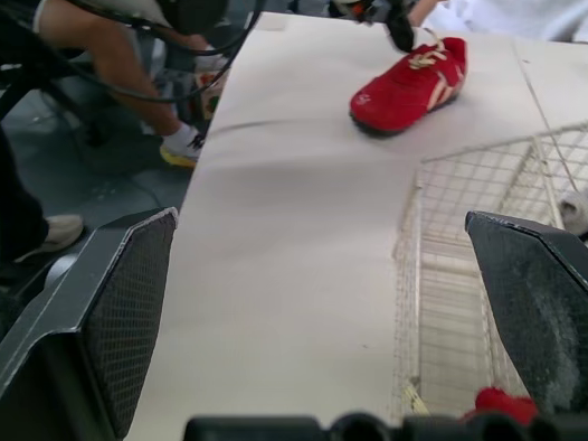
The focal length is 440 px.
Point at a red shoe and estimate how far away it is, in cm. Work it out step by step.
Pixel: (426, 78)
Edges: (397, 62), (427, 111)
Span in the image = √((427 - 397)² + (111 - 62)²) = 57 px
True span ≈ 6.4 cm
Distance = focal length × true span / span in the image = 440 × 6.4 / 57 = 49.4 cm
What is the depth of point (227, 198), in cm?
40.0
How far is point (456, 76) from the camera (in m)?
0.470
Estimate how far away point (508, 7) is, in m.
0.876
